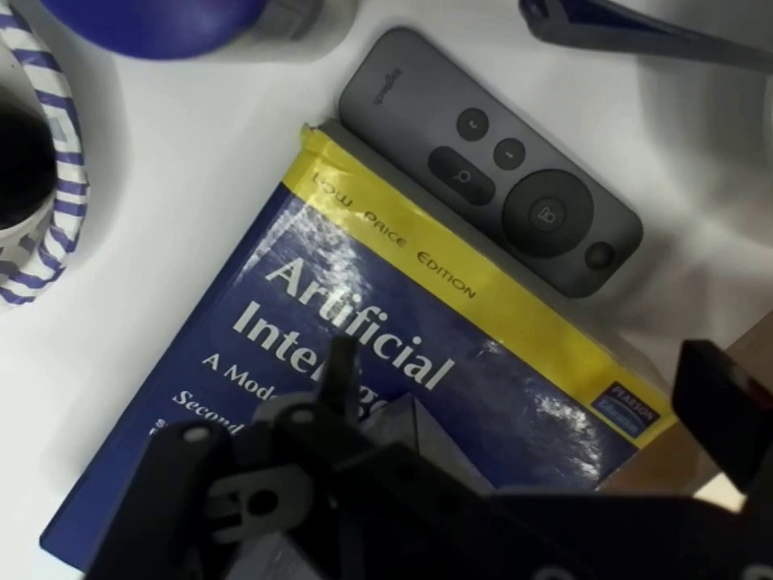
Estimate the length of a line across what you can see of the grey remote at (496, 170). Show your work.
True size ≈ 13.8 cm
Edges: (362, 64), (618, 267)
Apparent size = sqrt((618 - 362)^2 + (267 - 64)^2) = 327 px
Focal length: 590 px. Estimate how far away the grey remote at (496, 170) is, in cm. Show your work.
Distance from the camera = focal length * true size / apparent size = 590 * 13.8 / 327 = 24.9 cm
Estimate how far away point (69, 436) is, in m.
0.307
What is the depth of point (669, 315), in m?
0.273
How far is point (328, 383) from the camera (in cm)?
13.0
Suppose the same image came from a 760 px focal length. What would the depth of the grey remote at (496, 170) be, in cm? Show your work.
Distance from the camera = focal length * true size / apparent size = 760 * 13.8 / 327 = 32.1 cm
